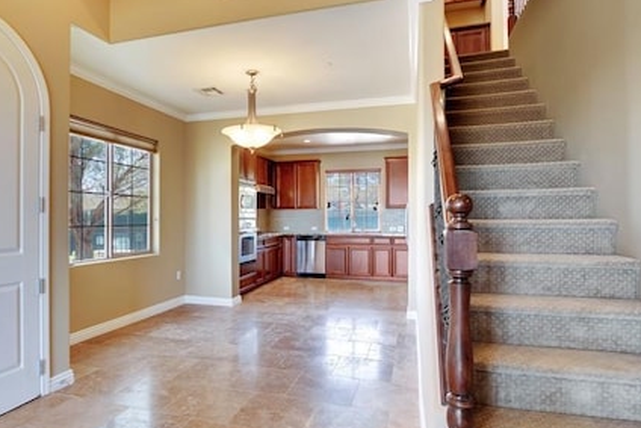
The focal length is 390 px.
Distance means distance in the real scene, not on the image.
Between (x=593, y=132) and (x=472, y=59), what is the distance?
2311 mm

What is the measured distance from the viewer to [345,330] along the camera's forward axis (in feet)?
14.8

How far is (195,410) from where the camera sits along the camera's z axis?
256 cm

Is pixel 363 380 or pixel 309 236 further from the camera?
pixel 309 236

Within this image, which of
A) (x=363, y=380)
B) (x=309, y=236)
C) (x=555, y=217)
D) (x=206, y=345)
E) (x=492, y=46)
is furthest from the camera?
(x=309, y=236)

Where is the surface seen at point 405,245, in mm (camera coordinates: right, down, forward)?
(1600, 615, 7777)

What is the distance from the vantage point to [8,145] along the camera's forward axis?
236 centimetres

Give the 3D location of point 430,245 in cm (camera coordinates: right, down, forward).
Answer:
(53, 16, 201)

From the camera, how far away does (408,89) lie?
15.9ft

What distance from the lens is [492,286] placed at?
216 centimetres

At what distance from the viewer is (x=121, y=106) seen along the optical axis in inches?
173

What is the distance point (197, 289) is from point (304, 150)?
4.00 m

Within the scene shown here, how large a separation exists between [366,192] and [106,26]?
5.95m

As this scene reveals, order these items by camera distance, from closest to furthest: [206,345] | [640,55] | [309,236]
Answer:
[640,55] < [206,345] < [309,236]

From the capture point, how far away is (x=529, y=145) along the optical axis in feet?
9.72

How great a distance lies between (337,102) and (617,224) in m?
3.59

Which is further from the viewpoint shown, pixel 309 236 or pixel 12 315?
pixel 309 236

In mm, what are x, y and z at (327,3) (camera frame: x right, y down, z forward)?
(32, -1502, 2840)

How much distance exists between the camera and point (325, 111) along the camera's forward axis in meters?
5.31

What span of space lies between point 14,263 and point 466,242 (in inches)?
108

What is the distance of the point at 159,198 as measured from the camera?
5.05 meters

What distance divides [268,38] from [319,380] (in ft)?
9.31

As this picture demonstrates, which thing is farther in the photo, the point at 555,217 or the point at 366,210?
the point at 366,210
